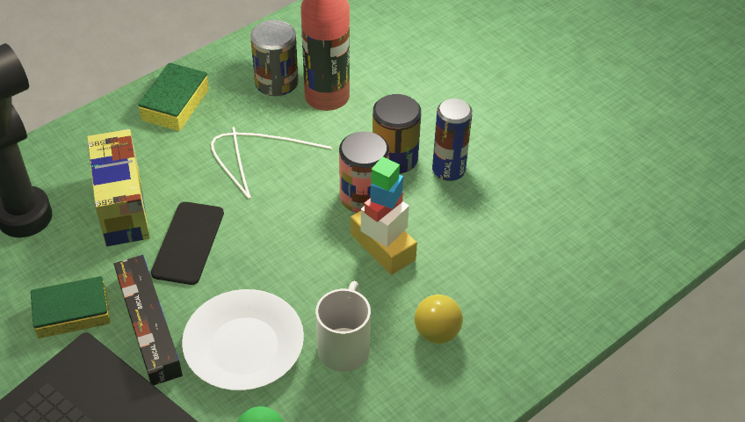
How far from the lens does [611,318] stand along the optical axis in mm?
1507

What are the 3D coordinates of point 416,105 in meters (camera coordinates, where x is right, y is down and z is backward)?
(0.068, -0.160, -1.628)

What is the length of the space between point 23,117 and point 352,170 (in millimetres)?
1637

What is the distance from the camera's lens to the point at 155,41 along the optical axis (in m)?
3.11

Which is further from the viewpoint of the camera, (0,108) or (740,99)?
(740,99)

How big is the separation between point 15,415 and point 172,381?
0.20 m

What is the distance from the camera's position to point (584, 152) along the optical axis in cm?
172.2

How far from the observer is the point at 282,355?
4.749 ft

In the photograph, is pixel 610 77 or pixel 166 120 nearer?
pixel 166 120

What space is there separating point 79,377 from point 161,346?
0.379ft

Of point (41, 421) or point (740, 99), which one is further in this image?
point (740, 99)

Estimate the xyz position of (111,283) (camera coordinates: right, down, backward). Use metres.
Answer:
(-0.376, 0.104, -1.535)

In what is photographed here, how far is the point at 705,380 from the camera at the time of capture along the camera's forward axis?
2380 millimetres

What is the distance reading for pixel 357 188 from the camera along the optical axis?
1.58m

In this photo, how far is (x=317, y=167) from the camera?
5.550ft

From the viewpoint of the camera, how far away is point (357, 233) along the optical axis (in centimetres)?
157.9

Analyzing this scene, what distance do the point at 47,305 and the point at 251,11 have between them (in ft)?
6.19
